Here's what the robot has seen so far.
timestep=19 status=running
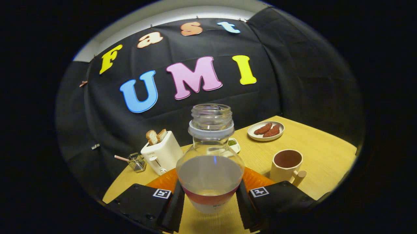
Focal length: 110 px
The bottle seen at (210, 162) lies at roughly 3.1 inches from the camera.
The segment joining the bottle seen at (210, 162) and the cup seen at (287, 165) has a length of 10.7 inches.
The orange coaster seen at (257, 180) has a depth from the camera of 3.4 inches.
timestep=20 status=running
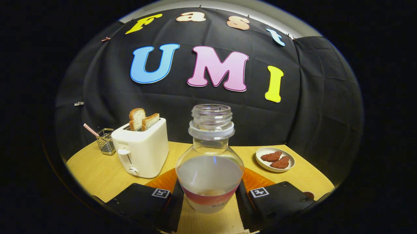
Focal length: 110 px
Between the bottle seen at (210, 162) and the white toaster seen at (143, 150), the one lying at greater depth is the white toaster.
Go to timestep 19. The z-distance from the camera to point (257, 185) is 3.0 inches.
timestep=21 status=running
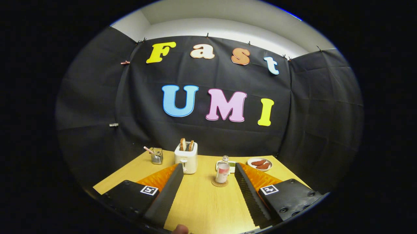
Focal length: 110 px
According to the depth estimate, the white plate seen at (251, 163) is 27.0 inches from the camera.
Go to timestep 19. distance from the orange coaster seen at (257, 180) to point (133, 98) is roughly 32.8 inches
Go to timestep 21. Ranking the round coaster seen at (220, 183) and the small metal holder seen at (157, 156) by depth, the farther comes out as the small metal holder.
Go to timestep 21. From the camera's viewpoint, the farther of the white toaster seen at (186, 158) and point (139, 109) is point (139, 109).
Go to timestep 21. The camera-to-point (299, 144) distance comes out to 32.7 inches.
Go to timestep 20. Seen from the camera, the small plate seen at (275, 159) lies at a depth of 14.3 inches.
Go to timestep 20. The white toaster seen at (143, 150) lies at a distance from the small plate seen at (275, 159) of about 18.6 inches.
